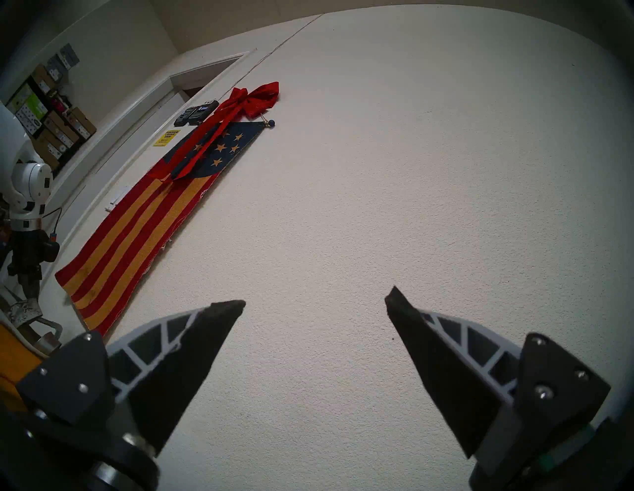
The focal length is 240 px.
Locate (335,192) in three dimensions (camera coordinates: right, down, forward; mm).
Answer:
(46, -100, 493)

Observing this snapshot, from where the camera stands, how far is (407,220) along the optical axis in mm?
411

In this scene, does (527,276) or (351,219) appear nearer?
(527,276)

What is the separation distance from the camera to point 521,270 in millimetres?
312

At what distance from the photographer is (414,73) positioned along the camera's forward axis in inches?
26.64

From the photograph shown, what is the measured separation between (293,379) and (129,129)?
201.0 centimetres

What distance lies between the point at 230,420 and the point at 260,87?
952mm

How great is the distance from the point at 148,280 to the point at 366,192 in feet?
1.674

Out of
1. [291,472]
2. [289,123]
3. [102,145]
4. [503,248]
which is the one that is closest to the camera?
[291,472]

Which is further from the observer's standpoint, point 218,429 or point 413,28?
point 413,28

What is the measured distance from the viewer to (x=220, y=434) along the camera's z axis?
303 mm

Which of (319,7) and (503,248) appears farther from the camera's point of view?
(319,7)

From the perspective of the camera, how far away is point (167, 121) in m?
0.994

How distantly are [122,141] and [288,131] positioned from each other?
1.569 m

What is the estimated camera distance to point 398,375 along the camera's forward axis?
29.1cm

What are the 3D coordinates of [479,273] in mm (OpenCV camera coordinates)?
(242, 49, 329)

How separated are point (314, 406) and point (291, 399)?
0.110 feet

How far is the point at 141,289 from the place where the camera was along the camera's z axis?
0.498 metres

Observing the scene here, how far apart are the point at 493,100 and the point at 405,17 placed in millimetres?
962

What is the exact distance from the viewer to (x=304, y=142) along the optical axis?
0.618 metres

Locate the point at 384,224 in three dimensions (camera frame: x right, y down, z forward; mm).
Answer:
(124, -29, 420)

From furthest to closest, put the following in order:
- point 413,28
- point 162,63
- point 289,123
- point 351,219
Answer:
point 162,63, point 413,28, point 289,123, point 351,219

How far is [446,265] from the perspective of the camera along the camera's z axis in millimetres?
351
